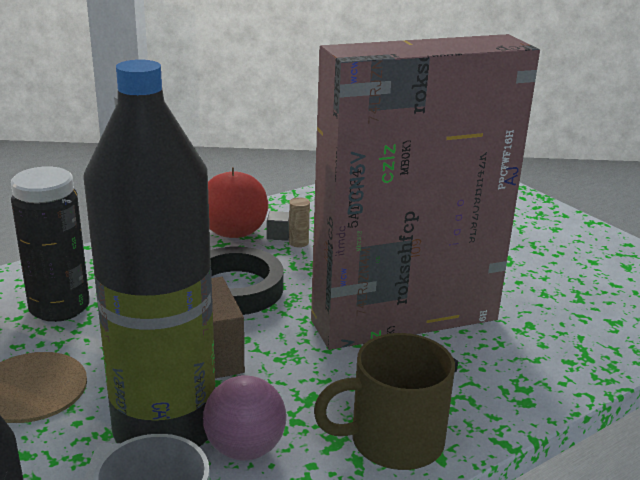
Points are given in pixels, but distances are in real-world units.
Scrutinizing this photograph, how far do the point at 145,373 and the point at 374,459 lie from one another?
19.7cm

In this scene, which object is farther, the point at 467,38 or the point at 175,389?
the point at 467,38

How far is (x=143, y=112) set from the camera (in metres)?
0.560

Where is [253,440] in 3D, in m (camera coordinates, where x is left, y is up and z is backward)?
(0.051, -0.154, -0.636)

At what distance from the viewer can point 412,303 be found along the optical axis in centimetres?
81.6

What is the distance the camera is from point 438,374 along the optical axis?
0.693 meters

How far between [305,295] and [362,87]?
0.929 ft

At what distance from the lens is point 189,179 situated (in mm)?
577

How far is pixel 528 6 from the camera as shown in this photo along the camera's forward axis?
11.424 ft

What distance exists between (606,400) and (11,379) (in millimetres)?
539

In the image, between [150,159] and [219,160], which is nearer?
[150,159]

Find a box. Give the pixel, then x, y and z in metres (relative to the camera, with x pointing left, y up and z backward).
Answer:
(416, 182), at (-0.088, 0.052, -0.752)

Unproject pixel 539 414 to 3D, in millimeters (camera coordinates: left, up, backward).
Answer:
(-194, -154, -733)

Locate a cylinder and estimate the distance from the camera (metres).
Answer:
(299, 222), 0.976 metres

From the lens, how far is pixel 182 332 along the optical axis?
621 millimetres

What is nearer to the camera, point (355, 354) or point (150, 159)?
point (150, 159)

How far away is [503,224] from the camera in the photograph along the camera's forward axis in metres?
0.808

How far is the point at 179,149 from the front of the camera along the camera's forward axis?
1.885 ft

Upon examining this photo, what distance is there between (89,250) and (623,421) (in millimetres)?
1680
